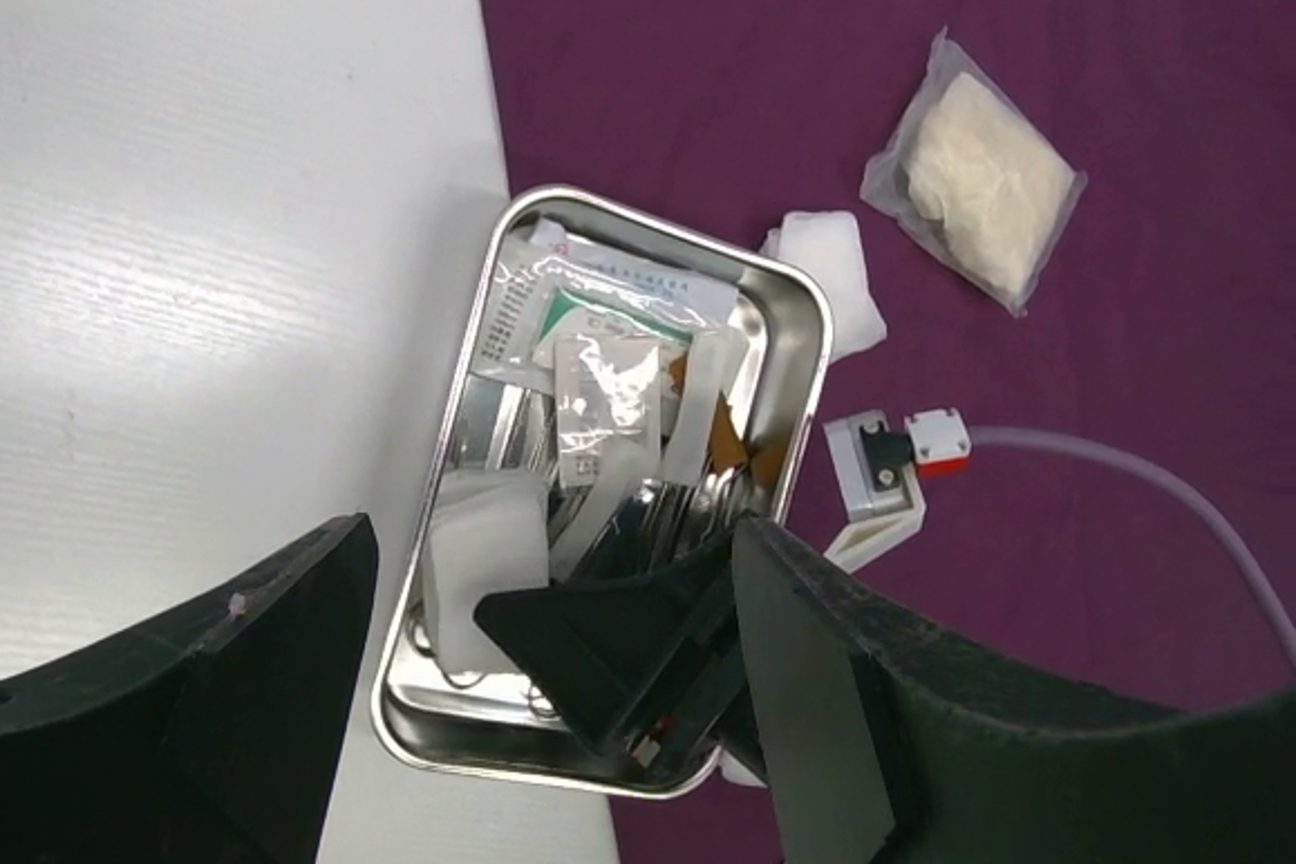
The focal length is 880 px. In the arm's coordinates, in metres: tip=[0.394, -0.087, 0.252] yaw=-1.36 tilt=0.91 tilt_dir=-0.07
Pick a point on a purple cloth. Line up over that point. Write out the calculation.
Purple cloth: at (721, 99)
Spot straight below the gripper: (385, 460)
Offset right in the picture ≈ 0.157 m
Offset up in the picture ≈ 0.168 m
Picture right, in the arm's axes = (cos(yaw), sin(yaw)) = (cos(-1.36), sin(-1.36)) = (0.209, -0.978)
Picture up, in the arm's axes = (-sin(yaw), cos(yaw)) = (0.978, 0.209)
Move = offset right · picture right + offset up · picture up = 0.157 · (0.209, -0.978) + 0.168 · (0.978, 0.209) = (0.197, -0.118) m
Goal = tip + move = (0.394, -0.087) + (0.197, -0.118) = (0.591, -0.205) m
Distance to move = √(0.197² + (-0.118)²) = 0.230 m
Lined up before moving (within 0.02 m)? 0.230 ≥ 0.02, so no
